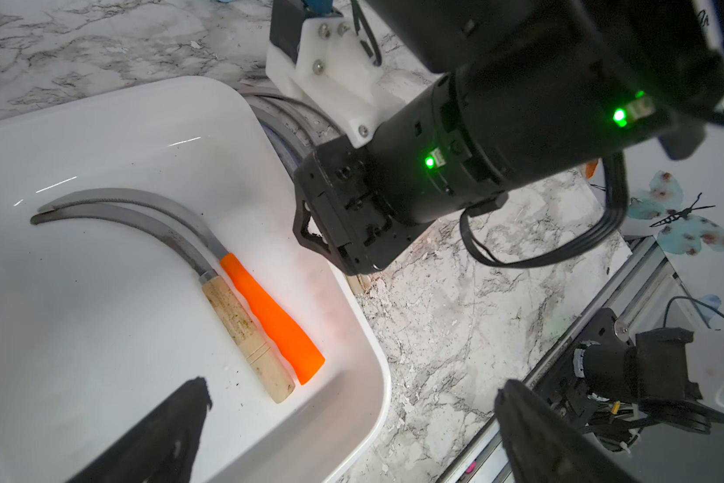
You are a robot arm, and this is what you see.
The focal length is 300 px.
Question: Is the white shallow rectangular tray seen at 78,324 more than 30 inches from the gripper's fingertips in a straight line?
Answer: no

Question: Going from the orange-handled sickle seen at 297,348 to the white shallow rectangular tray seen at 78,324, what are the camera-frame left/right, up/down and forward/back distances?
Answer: 7.4 inches left / 1.4 inches up / 1.5 inches back

